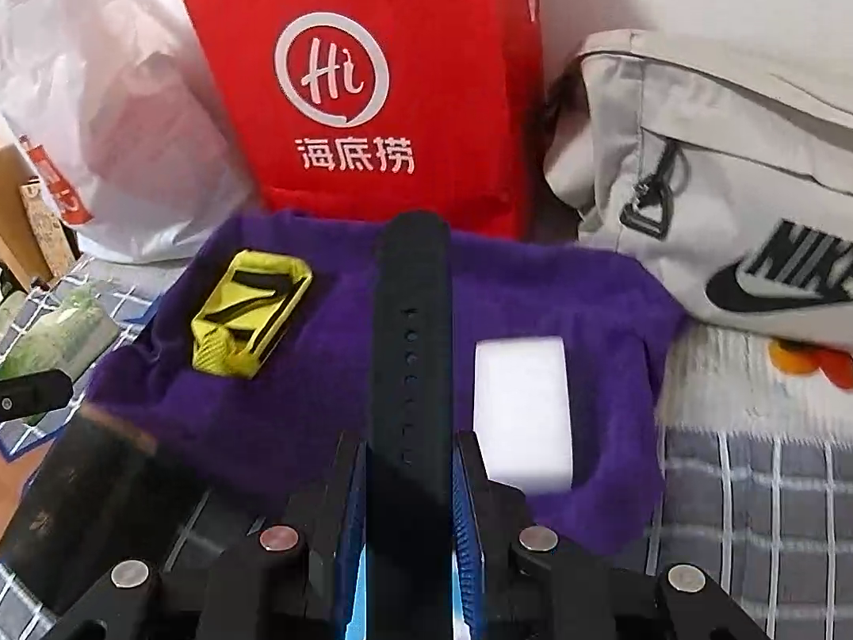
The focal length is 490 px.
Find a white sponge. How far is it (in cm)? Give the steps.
Position in the image: (525, 407)
Edge pixels: (473, 419), (569, 414)
Size in the image = √((569 − 473)² + (419 − 414)²) = 96 px
Physical size ≈ 4.9 cm
Distance from the camera = focal length × physical size ÷ size in the image = 490 × 4.9 ÷ 96 = 25.0 cm
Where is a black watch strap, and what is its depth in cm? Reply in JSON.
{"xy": [411, 383], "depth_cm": 11.7}
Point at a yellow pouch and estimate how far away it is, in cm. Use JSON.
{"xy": [248, 316], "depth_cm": 33.5}
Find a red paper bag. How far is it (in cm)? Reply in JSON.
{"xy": [375, 59], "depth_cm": 26.8}
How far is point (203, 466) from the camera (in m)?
0.251
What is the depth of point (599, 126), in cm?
26.8
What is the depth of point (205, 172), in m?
0.389
